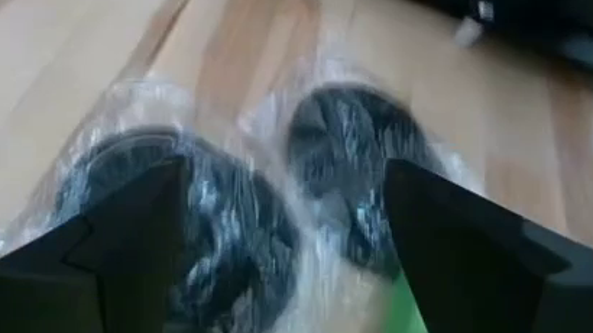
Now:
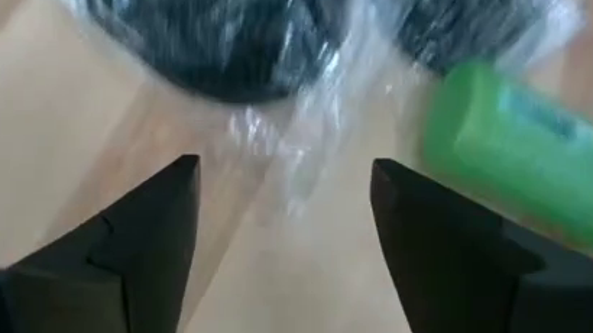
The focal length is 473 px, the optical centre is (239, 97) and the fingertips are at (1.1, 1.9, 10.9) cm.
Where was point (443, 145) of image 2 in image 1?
out of view
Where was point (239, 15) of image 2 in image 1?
[212, 279]
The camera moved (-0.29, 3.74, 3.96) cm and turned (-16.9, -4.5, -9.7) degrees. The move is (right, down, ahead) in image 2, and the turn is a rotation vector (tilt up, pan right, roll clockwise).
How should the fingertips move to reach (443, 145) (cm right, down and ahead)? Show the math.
Match in image 1: out of view, so can't triangulate
Depth by eye ≈ 14.5 cm
Right of the camera = (x - centre x) * depth / focal length = (443 - 239) * 14.5 / 473 = 6.3 cm
Down from the camera = (y - centre y) * depth / focal length = (145 - 97) * 14.5 / 473 = 1.5 cm
From the fingertips = (right, down, depth) - fingertips = (6.3, 1.5, 14.5) - (1.1, 1.9, 10.9) = (5.2, -0.4, 3.6) cm
Between the fingers? no
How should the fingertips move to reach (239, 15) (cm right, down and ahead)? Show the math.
Match in image 1: (212, 279)
Lens distortion: small
Without the rotation = (212, 279) rotated by (16.9, 4.5, 9.7) degrees = (233, 128)
Disparity in y = 128 - 15 = 113 px
Pixels from centre = 128 - 97 = 31 px
Depth = (focal length * move down - pixels from centre * move ahead) / disparity = (473 * 3.74 - 31 * 3.96) / 113 = (1769.02 - 122.76) / 113 = 1646.26 / 113 = 14.6 cm
Right of the camera = (x - centre x) * depth / focal length = (239 - 239) * 14.6 / 473 = 0.0 cm
Down from the camera = (y - centre y) * depth / focal length = (15 - 97) * 14.6 / 473 = -2.5 cm
From the fingertips = (right, down, depth) - fingertips = (0.0, -2.5, 14.6) - (1.1, 1.9, 10.9) = (-1.1, -4.4, 3.7) cm
Between the fingers? no
